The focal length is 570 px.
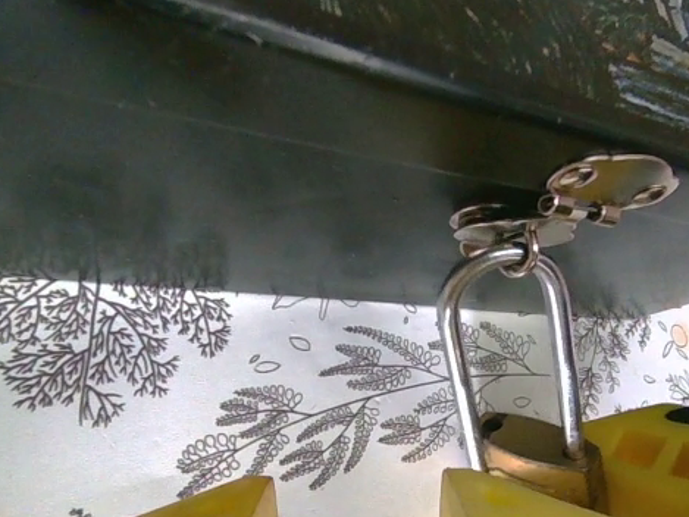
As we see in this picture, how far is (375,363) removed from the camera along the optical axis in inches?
5.71

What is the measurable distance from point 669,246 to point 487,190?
58 mm

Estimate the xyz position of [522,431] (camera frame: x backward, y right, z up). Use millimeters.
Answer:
(-133, 42, -41)

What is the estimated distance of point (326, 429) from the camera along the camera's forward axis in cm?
13.3

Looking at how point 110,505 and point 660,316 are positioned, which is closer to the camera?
point 110,505

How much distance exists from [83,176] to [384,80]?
4.5 cm

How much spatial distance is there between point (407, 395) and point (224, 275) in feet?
0.190

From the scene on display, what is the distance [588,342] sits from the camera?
185 millimetres

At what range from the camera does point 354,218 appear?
9.9 cm

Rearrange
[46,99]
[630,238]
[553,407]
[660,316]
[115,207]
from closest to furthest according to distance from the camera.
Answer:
[46,99] → [115,207] → [630,238] → [553,407] → [660,316]

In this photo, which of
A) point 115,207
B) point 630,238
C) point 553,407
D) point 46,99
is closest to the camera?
point 46,99

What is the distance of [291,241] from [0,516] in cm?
7.2

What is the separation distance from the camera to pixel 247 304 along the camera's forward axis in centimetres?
13.4

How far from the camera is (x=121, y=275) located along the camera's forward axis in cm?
11.8

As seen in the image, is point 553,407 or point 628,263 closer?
point 628,263

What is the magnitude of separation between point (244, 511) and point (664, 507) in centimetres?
9.1

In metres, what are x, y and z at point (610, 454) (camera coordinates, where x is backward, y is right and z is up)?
(-0.128, 0.061, -0.045)

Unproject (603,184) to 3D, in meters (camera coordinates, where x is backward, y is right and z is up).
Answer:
(-0.091, 0.041, 0.012)

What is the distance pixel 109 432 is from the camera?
0.367ft

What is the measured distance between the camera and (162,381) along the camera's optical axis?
0.120 metres

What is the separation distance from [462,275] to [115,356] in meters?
0.072

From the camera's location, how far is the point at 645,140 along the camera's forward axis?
0.084m

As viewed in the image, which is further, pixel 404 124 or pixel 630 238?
pixel 630 238
